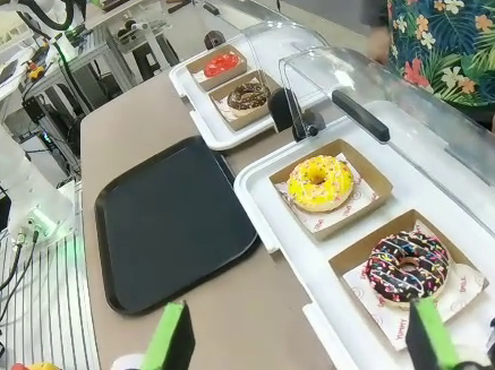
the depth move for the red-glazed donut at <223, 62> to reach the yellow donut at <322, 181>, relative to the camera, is closer
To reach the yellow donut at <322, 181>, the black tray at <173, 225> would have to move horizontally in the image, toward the right.
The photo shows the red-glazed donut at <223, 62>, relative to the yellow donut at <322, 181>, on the left.
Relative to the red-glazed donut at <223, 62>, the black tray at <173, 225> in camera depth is closer.
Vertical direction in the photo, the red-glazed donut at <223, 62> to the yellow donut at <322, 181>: down.
